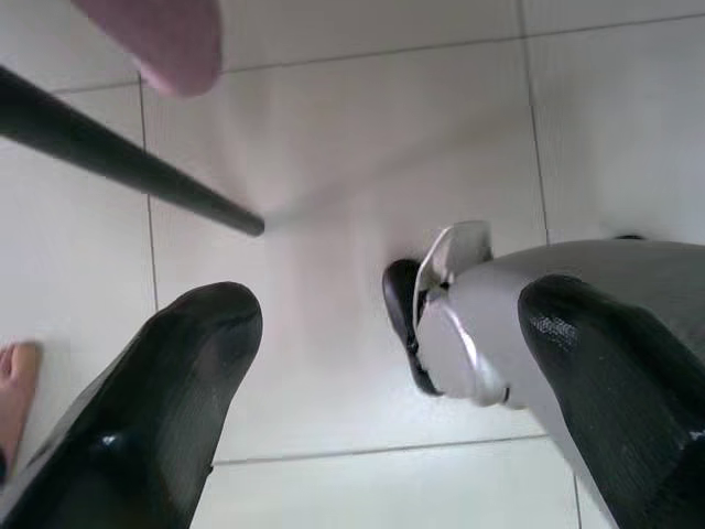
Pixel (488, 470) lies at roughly 0.618 metres from the camera.
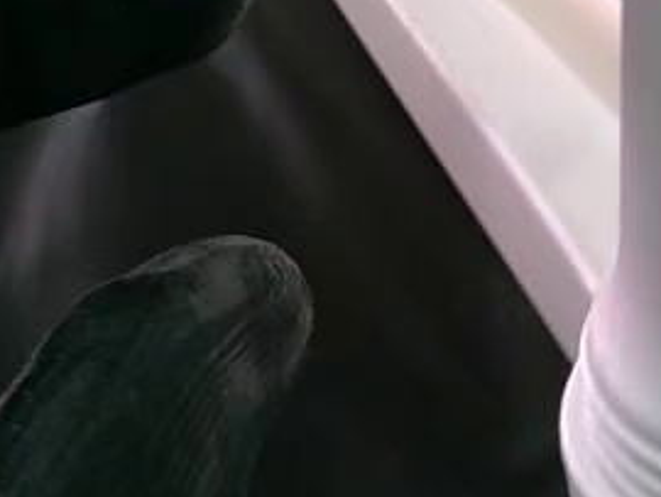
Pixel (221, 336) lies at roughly 0.080 metres from the camera.
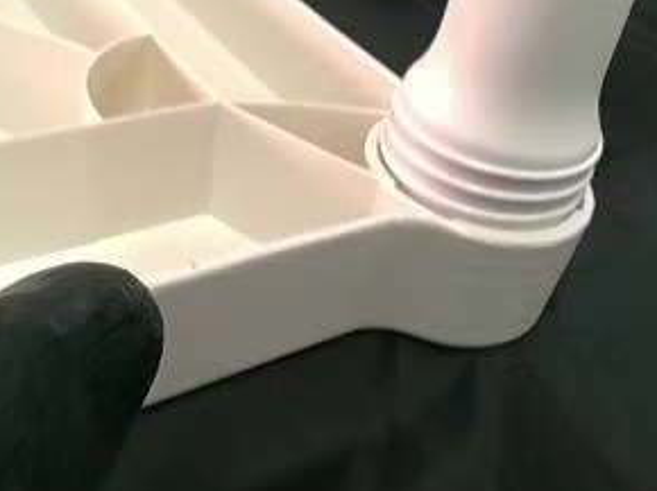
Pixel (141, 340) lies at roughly 0.095 metres from the camera.
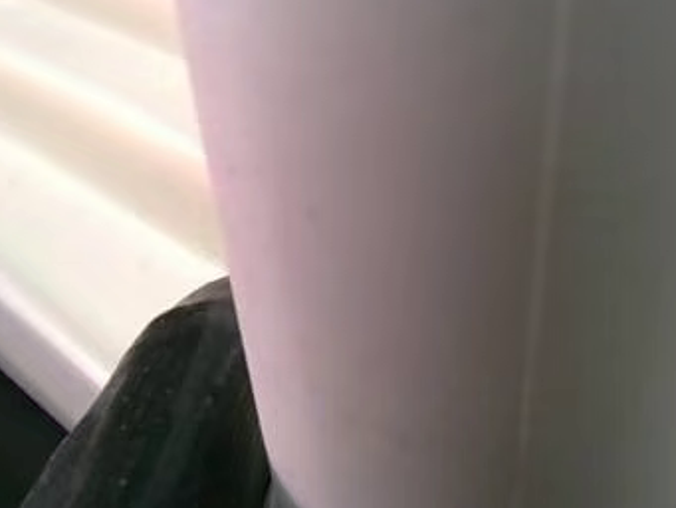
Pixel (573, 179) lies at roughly 0.052 metres from the camera.
